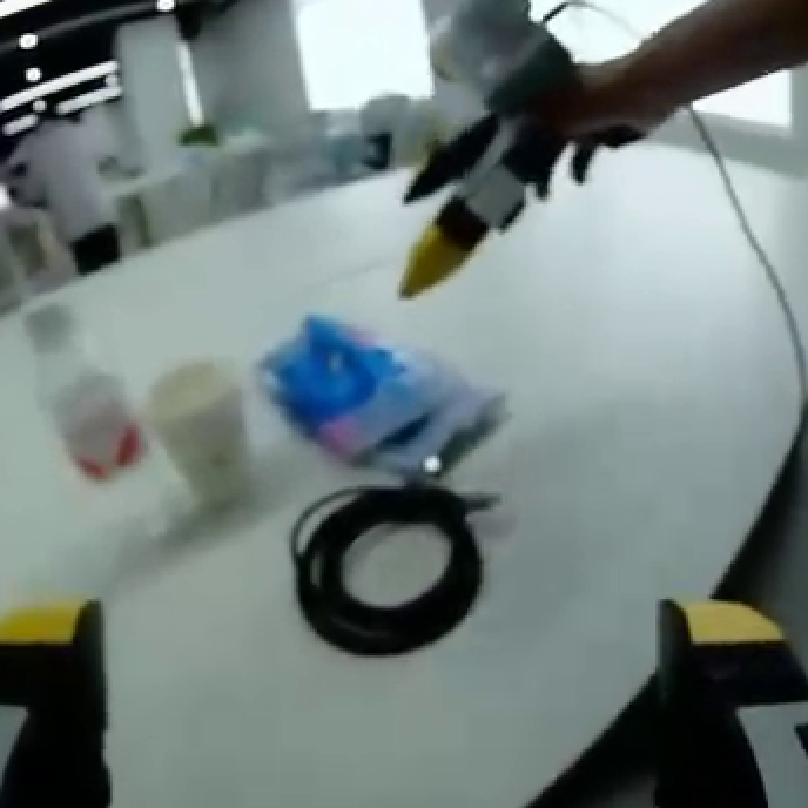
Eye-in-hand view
> If the camera rolled a full turn around its lens axis, which side of the image would the paper cup be on, left or right?
left
> For someone being photographed and looking back at this camera, is the paper cup on their right or left?
right
